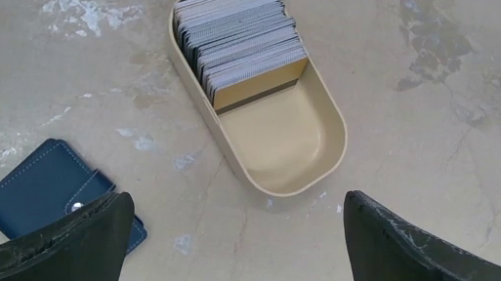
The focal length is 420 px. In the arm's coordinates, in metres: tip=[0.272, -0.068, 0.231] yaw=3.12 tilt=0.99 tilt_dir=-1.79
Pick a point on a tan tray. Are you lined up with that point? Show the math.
Tan tray: pixel (278, 136)
Spot straight below the gripper: (169, 191)
Offset right in the image ≈ 0.098 m
Offset up in the image ≈ 0.051 m
Image right, in the arm's axes = (cos(yaw), sin(yaw)) = (cos(3.12), sin(3.12)) = (-1.000, 0.022)
Image up, in the arm's axes = (-sin(yaw), cos(yaw)) = (-0.022, -1.000)
Move = offset right × image right + offset up × image up = 0.098 × (-1.000, 0.022) + 0.051 × (-0.022, -1.000) = (-0.099, -0.049) m
Goal = tip + move = (0.272, -0.068) + (-0.099, -0.049) = (0.173, -0.117) m
Length of the move = √((-0.099)² + (-0.049)²) = 0.110 m
Lined up (within 0.02 m)? 0.110 ≥ 0.02, so no
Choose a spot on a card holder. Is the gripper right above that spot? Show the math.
Card holder: pixel (52, 184)
Spot straight below the gripper: (169, 191)
Offset right in the image ≈ -0.089 m
Offset up in the image ≈ 0.004 m
Image right, in the arm's axes = (cos(yaw), sin(yaw)) = (cos(3.12), sin(3.12)) = (-1.000, 0.022)
Image up, in the arm's axes = (-sin(yaw), cos(yaw)) = (-0.022, -1.000)
Move = offset right × image right + offset up × image up = -0.089 × (-1.000, 0.022) + 0.004 × (-0.022, -1.000) = (0.089, -0.006) m
Goal = tip + move = (0.272, -0.068) + (0.089, -0.006) = (0.361, -0.074) m
Length of the move = √(0.089² + (-0.006)²) = 0.089 m
Lined up (within 0.02 m)? 0.089 ≥ 0.02, so no
